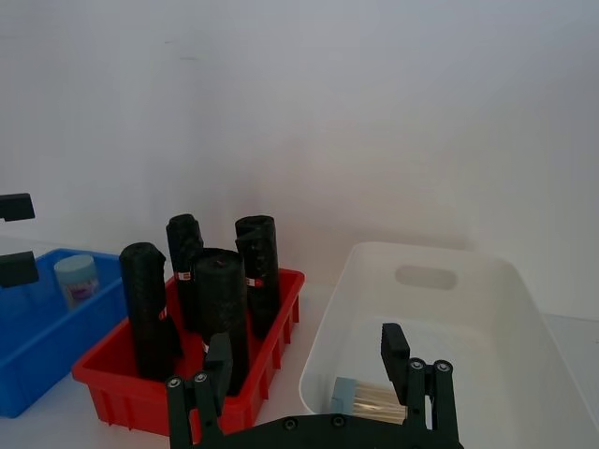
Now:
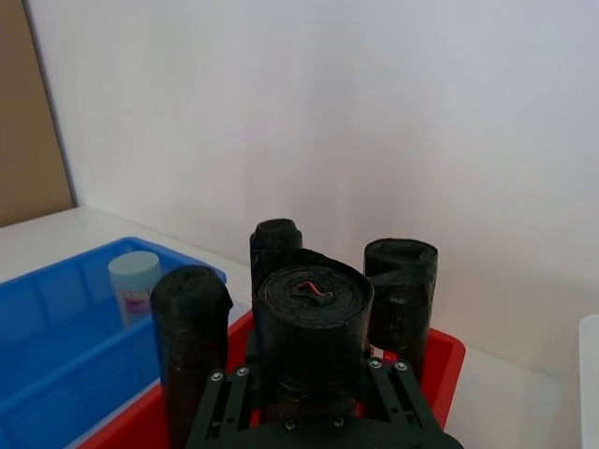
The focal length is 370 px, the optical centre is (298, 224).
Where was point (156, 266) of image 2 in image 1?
[92, 263]
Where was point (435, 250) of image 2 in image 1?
[272, 218]
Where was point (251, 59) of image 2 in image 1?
[143, 105]
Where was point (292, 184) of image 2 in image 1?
[186, 192]
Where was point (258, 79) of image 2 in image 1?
[151, 119]
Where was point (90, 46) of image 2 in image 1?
out of view
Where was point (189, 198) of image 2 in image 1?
[100, 213]
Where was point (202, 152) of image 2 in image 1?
[109, 175]
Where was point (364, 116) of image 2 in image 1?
[230, 142]
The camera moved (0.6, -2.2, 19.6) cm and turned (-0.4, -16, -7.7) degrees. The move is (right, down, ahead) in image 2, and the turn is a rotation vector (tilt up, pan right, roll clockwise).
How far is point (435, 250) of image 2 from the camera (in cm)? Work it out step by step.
Same point in image 1: (272, 218)
Lens distortion: small
With the camera's turn undone = (272, 218) rotated by (0.4, 16, 7.7) degrees = (377, 219)
Parallax in x = 377 - 435 = -58 px
Pixels from centre = 377 - 298 = 79 px
Depth = (focal length * move right - pixels from centre * move ahead) / parallax = (370 * 0.6 - 79 * 19.6) / (-58) = (222 - 1548.4) / (-58) = -1326.4 / (-58) = 22.9 cm
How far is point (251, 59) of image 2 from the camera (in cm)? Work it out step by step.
Same point in image 1: (143, 105)
Lens distortion: small
With the camera's turn undone = (143, 105) rotated by (0.4, 16, 7.7) degrees = (270, 98)
Parallax in y = 98 - 59 = 39 px
Pixels from centre = 98 - 224 = -126 px
Depth = (focal length * move down - pixels from centre * move ahead) / parallax = (370 * (-2.2) - (-126) * 19.6) / 39 = (-814 - (-2469.6)) / 39 = 1655.6 / 39 = 42.5 cm
